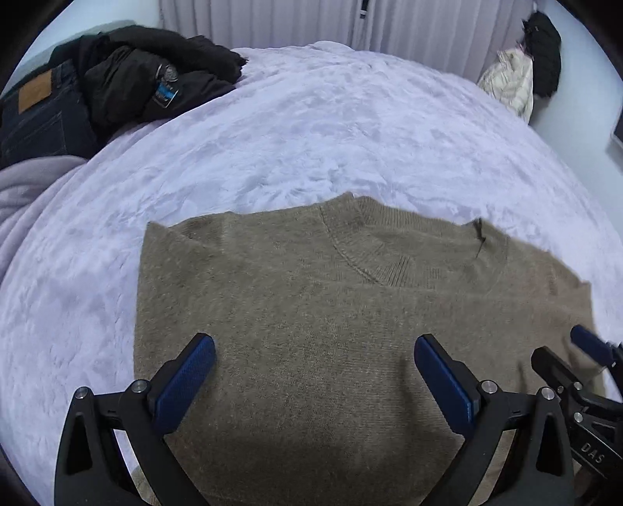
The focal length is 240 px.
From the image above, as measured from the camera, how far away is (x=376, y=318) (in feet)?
0.449

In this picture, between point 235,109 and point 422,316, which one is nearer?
point 422,316

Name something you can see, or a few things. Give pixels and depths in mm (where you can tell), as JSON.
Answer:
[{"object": "lavender bed cover", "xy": [311, 136], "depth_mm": 252}, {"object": "olive-brown knit sweater", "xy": [311, 311], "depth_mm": 138}, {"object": "grey blanket", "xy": [23, 194]}]

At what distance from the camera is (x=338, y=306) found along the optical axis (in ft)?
0.460

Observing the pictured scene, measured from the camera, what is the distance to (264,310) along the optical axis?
13.5 cm

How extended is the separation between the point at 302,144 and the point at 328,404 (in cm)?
24.5

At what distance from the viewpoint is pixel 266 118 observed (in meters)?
0.276

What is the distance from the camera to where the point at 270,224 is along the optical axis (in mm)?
168

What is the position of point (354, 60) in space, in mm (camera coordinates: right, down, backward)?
(141, -705, -591)

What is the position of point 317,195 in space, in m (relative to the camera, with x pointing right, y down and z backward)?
(0.004, -0.060, -0.201)

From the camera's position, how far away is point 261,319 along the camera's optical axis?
0.435 ft

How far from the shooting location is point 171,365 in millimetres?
75

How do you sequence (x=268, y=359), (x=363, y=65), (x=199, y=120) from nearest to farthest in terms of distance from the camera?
(x=268, y=359)
(x=199, y=120)
(x=363, y=65)

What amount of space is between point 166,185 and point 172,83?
0.837 ft

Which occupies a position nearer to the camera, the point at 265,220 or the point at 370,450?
the point at 370,450

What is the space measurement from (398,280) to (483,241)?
107 mm

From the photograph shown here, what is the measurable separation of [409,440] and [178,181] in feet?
0.961

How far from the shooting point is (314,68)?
49.8cm
